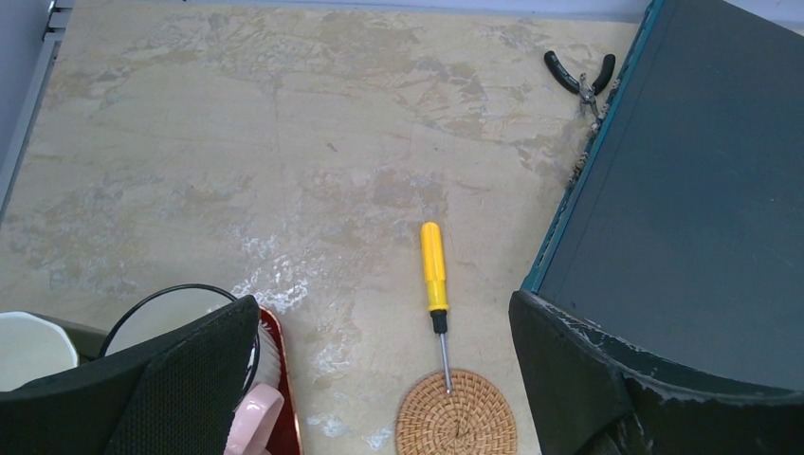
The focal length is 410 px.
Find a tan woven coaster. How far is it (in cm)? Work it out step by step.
Position in the image: (456, 424)
Opposite edges: (399, 412), (510, 412)
Size in the image = 510 - 399 = 111 px
True size ~ 9.0 cm
Distance from the camera = focal length * true size / size in the image = 410 * 9.0 / 111 = 33.2 cm
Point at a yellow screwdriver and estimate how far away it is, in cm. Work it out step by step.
Position in the image: (430, 232)
Opposite edges: (429, 222), (448, 392)
Size in the image = sqrt((448 - 429)**2 + (392 - 222)**2) = 171 px
True size ~ 14.6 cm
Distance from the camera = focal length * true size / size in the image = 410 * 14.6 / 171 = 35.0 cm
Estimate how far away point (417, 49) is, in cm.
46.2
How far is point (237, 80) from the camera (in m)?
0.43
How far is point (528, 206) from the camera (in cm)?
40.4
